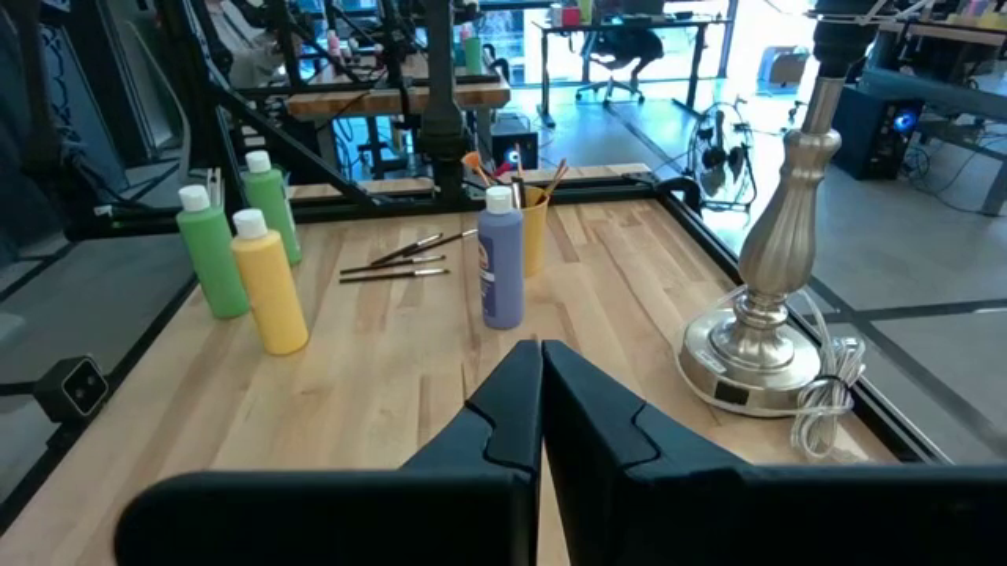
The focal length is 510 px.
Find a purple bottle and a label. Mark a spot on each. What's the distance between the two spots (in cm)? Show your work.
Purple bottle: pixel (501, 230), depth ≈ 52.6 cm
Label: pixel (488, 282), depth ≈ 57.0 cm
Gap in the image plane ≈ 5.5 cm
Depth gap = 57.0 − 52.6 = 4.4 cm
Straight-line distance = √(gap in the image plane² + depth gap²) = √(5.5² + 4.4²) = 7.0 cm
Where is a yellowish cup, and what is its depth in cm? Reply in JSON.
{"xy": [537, 211], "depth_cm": 63.6}
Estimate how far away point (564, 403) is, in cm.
8.4
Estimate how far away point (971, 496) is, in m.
0.04
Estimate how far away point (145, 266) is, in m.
2.37
